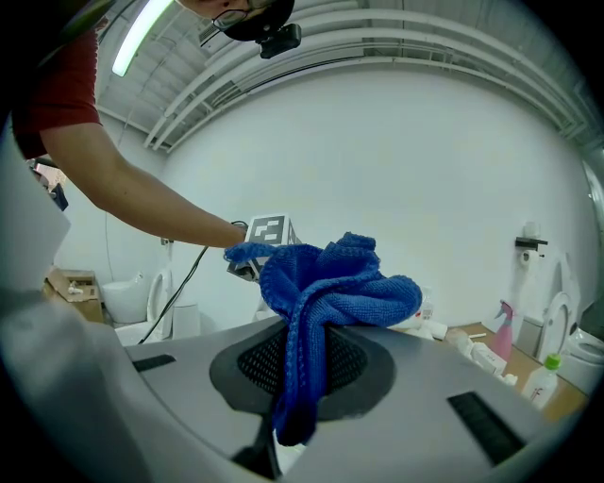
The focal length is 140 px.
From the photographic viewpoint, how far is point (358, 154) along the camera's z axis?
2.315 feet

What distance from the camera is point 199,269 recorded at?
104.2 cm

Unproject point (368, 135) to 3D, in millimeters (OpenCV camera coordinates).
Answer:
(370, -642, 697)

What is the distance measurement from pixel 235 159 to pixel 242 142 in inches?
7.27

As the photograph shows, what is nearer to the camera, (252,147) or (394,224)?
(394,224)

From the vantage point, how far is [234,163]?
3.385 ft

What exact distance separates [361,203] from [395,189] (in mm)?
194

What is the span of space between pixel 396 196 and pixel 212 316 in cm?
150.0

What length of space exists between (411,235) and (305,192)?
597 millimetres

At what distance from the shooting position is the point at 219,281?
939mm

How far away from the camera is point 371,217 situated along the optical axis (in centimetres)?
65.1

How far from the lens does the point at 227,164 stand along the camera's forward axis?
3.492 feet

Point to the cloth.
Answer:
[330,282]

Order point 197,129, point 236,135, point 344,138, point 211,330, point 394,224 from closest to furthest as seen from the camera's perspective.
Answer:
point 394,224, point 344,138, point 211,330, point 236,135, point 197,129

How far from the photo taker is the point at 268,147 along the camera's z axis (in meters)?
0.927

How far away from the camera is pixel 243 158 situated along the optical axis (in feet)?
3.302

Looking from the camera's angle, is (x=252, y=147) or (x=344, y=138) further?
(x=252, y=147)

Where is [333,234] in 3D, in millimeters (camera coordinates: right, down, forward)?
(133, -36, 700)
